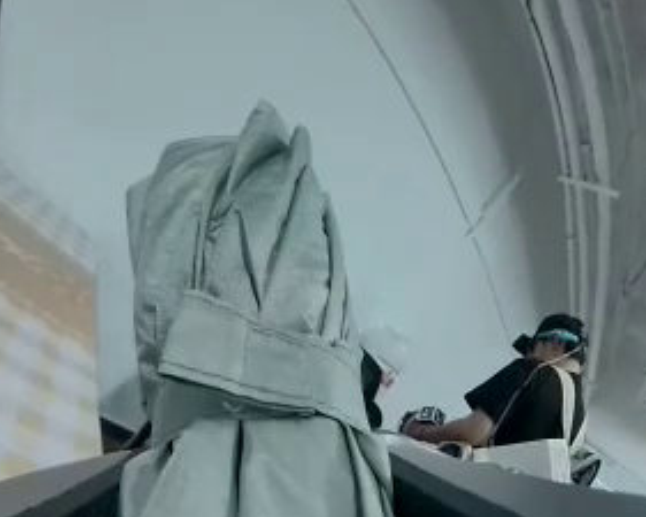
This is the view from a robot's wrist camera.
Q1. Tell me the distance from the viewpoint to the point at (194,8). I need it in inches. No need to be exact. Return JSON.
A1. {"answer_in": 40}

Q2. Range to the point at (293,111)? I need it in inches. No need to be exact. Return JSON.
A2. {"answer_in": 52}

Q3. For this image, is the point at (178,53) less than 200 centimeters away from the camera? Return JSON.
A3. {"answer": true}

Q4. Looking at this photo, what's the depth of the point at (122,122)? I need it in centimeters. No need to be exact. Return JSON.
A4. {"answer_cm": 100}

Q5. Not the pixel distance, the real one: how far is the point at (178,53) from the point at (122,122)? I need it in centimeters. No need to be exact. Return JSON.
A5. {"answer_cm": 31}

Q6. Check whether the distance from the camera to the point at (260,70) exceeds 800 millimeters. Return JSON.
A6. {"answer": true}

